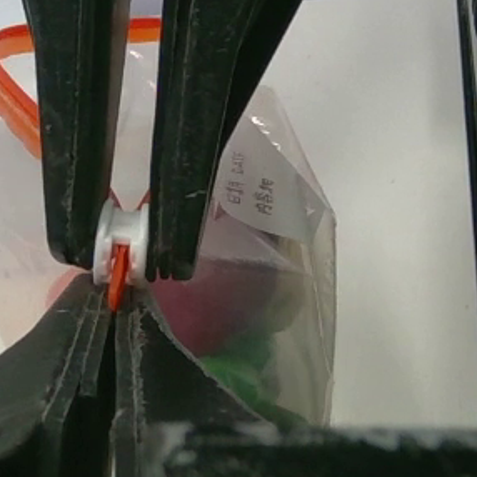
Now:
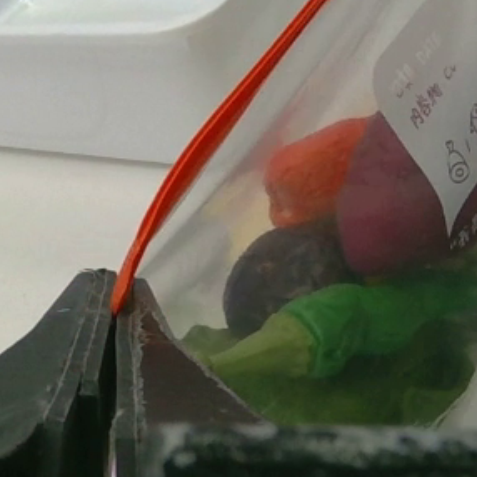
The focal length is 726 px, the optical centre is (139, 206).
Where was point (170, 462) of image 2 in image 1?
on the gripper
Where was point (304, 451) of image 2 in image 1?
on the gripper
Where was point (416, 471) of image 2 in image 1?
on the gripper
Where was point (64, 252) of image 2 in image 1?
out of view
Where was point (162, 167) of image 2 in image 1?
out of view
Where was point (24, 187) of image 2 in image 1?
out of view
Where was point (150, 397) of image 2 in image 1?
on the gripper
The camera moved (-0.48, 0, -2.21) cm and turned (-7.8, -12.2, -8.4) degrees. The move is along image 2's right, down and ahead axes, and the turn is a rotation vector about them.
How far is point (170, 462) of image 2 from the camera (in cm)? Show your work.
Same point in image 1: it moves with the camera, so can't triangulate
Depth ~ 3.3 cm
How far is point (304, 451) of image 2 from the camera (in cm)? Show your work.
Same point in image 1: it moves with the camera, so can't triangulate
Depth ~ 3.4 cm
